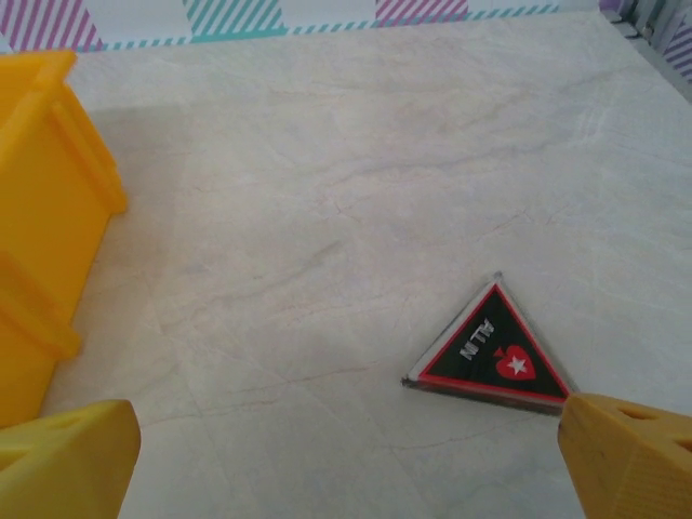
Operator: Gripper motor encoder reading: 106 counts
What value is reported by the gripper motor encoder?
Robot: The gripper motor encoder reports 106 counts.
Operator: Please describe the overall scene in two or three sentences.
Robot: A pale, marbled surface fills most of the view, with a dark triangular item bearing red edging, the words "ALL IN" and a red spade-like symbol with a white star resting on it. Part of a yellow-orange plastic container is visible at the left, and two yellowish gripper fingers appear at the lower corners. Pink, teal and purple striped patterns run along the far edge of the surface.
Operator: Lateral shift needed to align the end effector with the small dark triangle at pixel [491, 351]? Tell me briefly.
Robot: 5.9 cm right, approximately.
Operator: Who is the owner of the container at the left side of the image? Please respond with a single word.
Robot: Unknown
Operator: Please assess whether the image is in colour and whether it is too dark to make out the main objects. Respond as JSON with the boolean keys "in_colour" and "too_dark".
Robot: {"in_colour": true, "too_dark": false}
